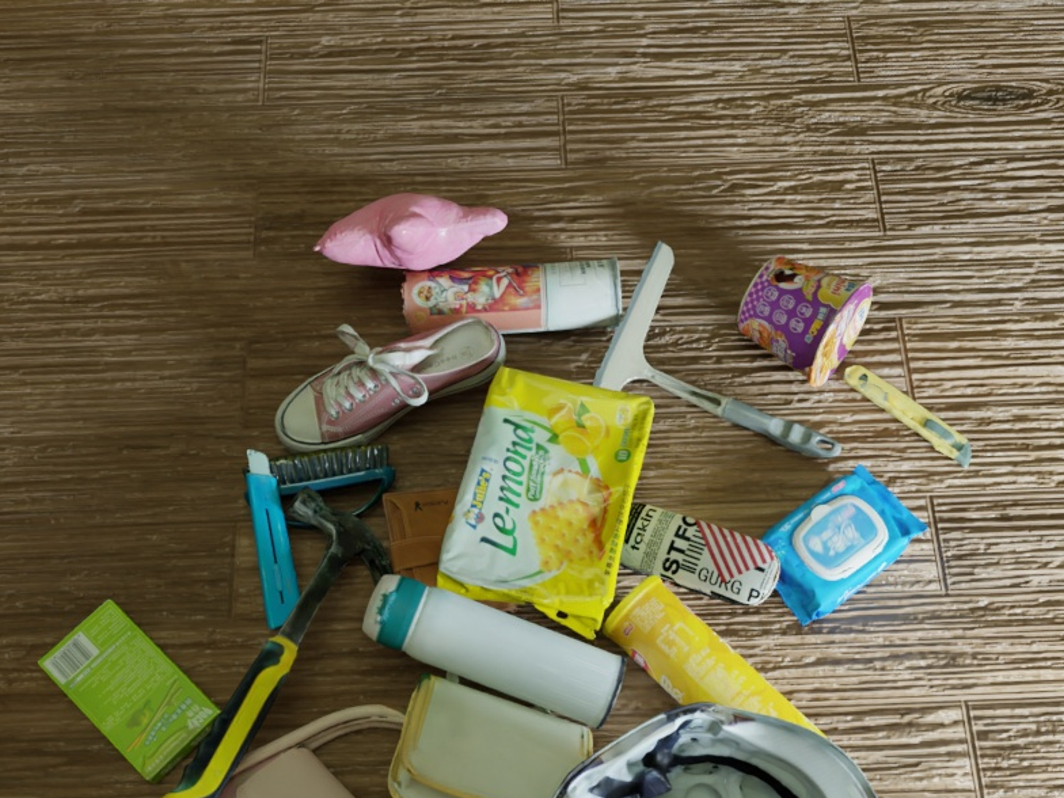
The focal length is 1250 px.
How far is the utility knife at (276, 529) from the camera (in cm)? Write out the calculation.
Edges: (259, 451), (285, 621)
Actual size across the line of sight ≈ 15.8 cm
Size in pixels = √((285 - 259)² + (621 - 451)²) = 172 px
Distance = focal length · actual size / size in pixels = 1250 · 15.8 / 172 = 114.8 cm
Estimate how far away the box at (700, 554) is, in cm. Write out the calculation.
Edges: (626, 531), (777, 581)
Actual size across the line of sight ≈ 14.5 cm
Size in pixels = √((777 - 626)² + (581 - 531)²) = 159 px
Distance = focal length · actual size / size in pixels = 1250 · 14.5 / 159 = 114.0 cm
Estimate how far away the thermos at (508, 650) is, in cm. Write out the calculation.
Edges: (369, 600), (616, 697)
Actual size across the line of sight ≈ 22.9 cm
Size in pixels = √((616 - 369)² + (697 - 600)²) = 265 px
Distance = focal length · actual size / size in pixels = 1250 · 22.9 / 265 = 108.0 cm
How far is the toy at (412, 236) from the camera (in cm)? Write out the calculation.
Edges: (316, 250), (507, 219)
Actual size across the line of sight ≈ 19.2 cm
Size in pixels = √((507 - 316)² + (250 - 219)²) = 193 px
Distance = focal length · actual size / size in pixels = 1250 · 19.2 / 193 = 124.4 cm
